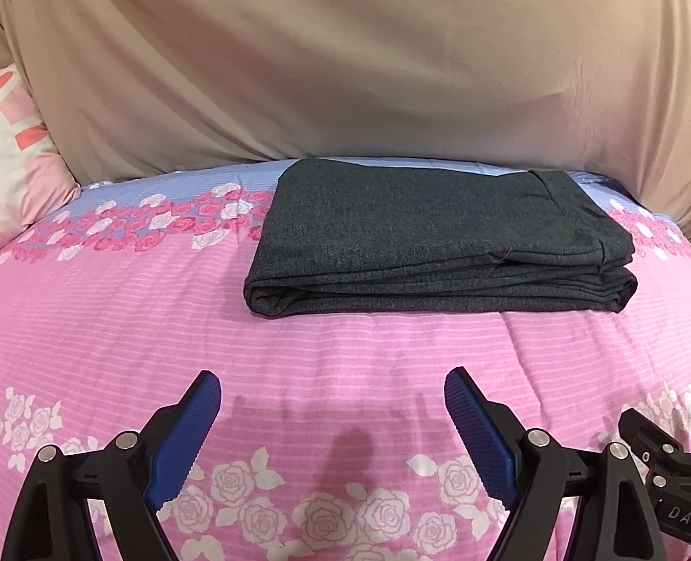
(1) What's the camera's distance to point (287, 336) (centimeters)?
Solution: Depth: 18.3 cm.
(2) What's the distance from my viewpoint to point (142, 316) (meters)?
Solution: It's roughly 0.191 m from the lens.
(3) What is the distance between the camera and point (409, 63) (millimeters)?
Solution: About 271 mm.
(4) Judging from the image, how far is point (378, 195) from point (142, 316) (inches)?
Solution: I get 8.3 in.
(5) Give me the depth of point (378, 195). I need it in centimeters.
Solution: It's 26.7 cm away.
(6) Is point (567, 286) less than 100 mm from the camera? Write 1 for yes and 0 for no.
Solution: 0
